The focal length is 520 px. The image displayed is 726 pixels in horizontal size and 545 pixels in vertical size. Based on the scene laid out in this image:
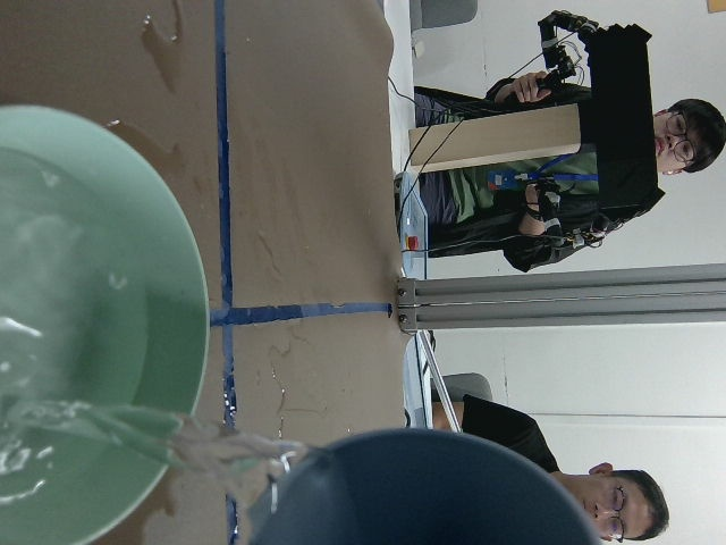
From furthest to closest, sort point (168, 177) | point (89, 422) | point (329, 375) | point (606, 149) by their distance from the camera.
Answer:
point (606, 149), point (329, 375), point (168, 177), point (89, 422)

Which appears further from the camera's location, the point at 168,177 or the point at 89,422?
the point at 168,177

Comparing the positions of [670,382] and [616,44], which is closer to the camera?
[616,44]

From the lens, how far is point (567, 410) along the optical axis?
243.8cm

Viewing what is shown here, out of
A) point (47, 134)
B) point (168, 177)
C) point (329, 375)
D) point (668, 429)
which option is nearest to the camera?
point (47, 134)

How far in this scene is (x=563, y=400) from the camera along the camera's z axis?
2.444 m

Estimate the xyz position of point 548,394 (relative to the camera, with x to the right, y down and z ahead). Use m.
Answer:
(0.864, 0.582, 2.464)

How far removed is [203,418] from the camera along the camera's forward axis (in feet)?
0.880

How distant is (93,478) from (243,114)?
0.761 feet

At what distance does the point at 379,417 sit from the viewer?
0.563 m

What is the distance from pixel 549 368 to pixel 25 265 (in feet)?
8.339

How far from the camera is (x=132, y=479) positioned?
0.167 metres

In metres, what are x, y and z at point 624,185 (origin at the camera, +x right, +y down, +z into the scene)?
(0.584, -0.191, 1.177)

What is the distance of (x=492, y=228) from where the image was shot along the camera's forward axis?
1656 millimetres

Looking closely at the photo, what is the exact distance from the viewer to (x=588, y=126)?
1206mm

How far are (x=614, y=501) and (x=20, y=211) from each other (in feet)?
5.122

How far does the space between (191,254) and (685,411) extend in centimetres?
263.3

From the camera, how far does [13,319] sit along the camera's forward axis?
16.1 centimetres

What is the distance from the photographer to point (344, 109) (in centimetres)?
51.9

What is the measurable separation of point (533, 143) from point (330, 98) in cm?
87.9

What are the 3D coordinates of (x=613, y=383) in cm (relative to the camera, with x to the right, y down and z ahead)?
(113.0, 51.1, 238.2)

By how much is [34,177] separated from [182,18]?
0.150 m

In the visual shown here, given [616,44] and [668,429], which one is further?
[668,429]
